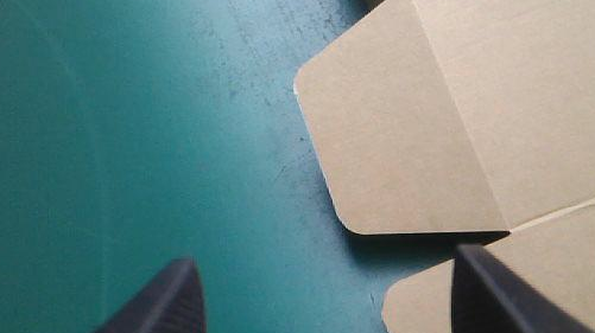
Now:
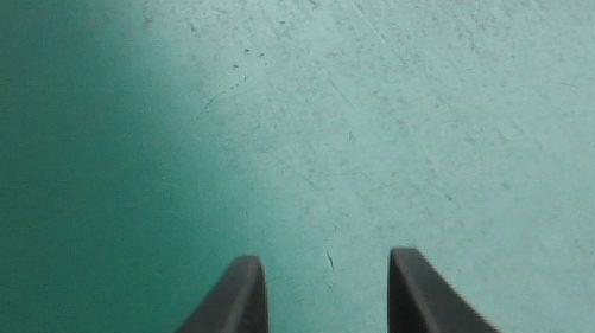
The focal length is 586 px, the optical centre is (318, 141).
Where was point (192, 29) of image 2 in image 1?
[268, 103]
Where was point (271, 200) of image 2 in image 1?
[330, 251]
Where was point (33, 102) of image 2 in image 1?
[150, 157]
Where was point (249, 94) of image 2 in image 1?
[313, 164]
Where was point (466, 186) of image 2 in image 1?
hidden
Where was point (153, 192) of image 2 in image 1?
[245, 238]
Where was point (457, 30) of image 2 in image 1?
hidden
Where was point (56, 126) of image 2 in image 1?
[169, 178]
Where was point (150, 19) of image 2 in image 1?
[234, 92]
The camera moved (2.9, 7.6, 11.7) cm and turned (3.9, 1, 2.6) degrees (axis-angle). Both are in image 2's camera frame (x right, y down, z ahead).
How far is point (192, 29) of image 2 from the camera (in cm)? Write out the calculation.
Match in image 1: (268, 103)
Lens distortion: small
Without the rotation = (268, 103) rotated by (-3.9, -1, -2.6) degrees = (257, 145)
Parallax in y = 145 - 29 = 116 px
Pixels from centre = 145 - 141 = 4 px
Depth = (focal length × move down - pixels from centre × move ahead) / parallax = (586 × 7.6 - 4 × 11.7) / 116 = (4453.6 - 46.8) / 116 = 4406.8 / 116 = 38.0 cm
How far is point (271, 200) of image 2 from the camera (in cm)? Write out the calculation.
Match in image 1: (330, 251)
Lens distortion: small
Without the rotation = (330, 251) rotated by (-3.9, -1, -2.6) degrees = (326, 292)
Parallax in y = 292 - 200 = 92 px
Pixels from centre = 292 - 141 = 151 px
Depth = (focal length × move down - pixels from centre × move ahead) / parallax = (586 × 7.6 - 151 × 11.7) / 92 = (4453.6 - 1766.7) / 92 = 2686.9 / 92 = 29.2 cm
